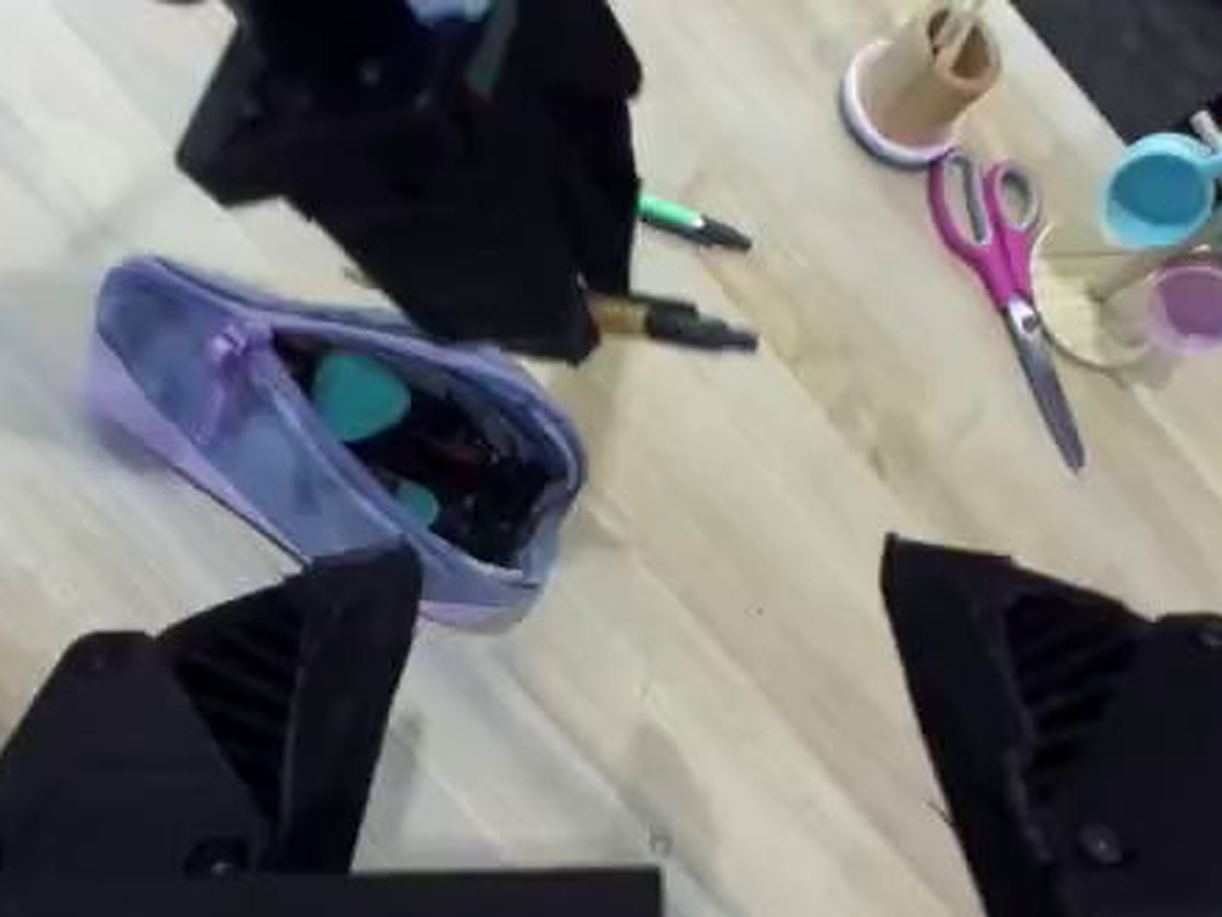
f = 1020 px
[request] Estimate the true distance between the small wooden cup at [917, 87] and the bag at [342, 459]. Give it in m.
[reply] Approximately 0.389 m.
